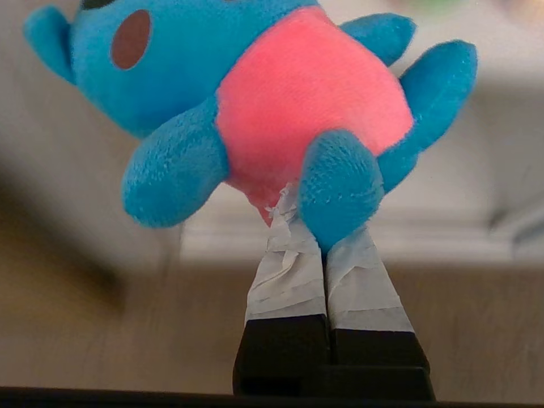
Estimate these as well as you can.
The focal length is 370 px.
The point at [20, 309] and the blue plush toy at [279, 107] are 58.2 centimetres apart.
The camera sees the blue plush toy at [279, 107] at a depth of 12.3 centimetres.
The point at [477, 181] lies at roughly 91.0 centimetres from the camera.
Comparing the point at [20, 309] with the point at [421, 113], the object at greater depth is the point at [20, 309].
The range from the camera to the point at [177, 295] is 78.3 centimetres.
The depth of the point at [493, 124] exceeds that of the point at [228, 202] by 12.8 centimetres.
